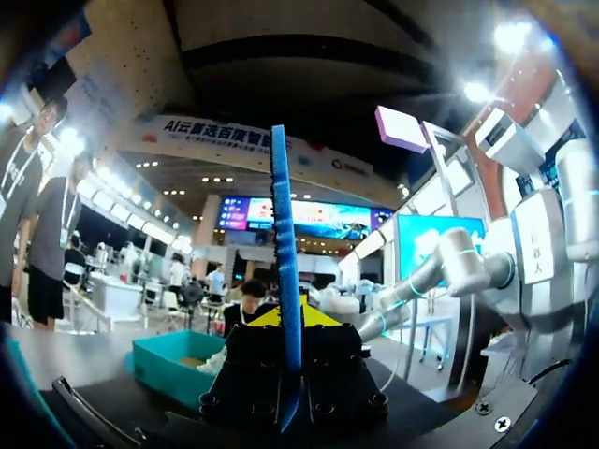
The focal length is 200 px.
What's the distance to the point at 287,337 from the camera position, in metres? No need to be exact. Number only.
0.06
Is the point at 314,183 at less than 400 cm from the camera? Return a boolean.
False
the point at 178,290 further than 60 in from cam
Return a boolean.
True
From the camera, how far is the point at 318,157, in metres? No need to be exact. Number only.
5.50
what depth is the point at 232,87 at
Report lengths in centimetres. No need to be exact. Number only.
374
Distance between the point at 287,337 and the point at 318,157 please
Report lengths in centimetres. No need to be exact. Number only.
586
